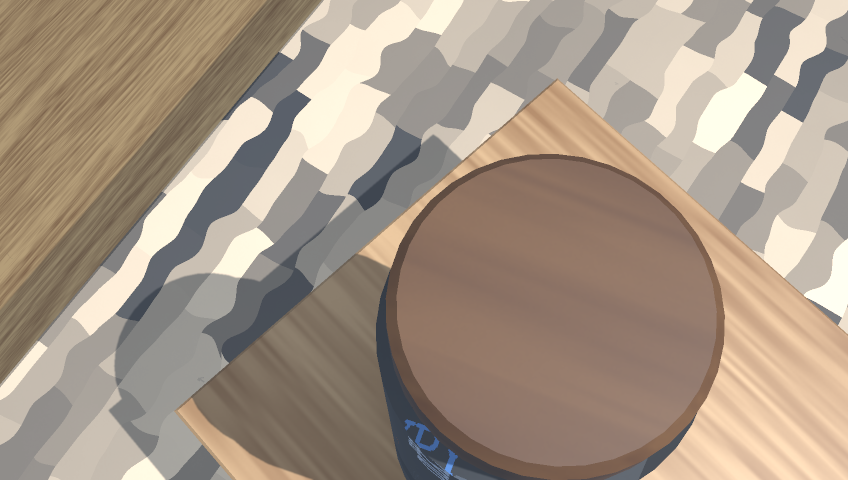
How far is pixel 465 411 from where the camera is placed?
6.27 inches

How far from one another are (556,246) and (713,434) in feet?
0.506

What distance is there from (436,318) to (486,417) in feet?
0.063

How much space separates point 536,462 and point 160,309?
0.301 m

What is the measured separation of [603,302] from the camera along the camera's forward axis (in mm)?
166

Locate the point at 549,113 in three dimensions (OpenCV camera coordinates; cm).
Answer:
(4.5, -4.5, 33.5)

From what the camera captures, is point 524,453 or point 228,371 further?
point 228,371

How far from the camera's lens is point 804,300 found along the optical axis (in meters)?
0.310

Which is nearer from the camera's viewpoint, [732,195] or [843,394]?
[843,394]

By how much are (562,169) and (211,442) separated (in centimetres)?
16.9

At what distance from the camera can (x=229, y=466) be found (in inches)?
11.48

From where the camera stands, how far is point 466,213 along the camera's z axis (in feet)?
0.564

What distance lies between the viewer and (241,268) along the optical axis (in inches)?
16.96

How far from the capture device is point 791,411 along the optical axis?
0.297 meters

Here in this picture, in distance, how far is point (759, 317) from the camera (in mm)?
308

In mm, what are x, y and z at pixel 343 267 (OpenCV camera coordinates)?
(-27, 9, 314)

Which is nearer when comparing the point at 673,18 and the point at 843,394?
the point at 843,394
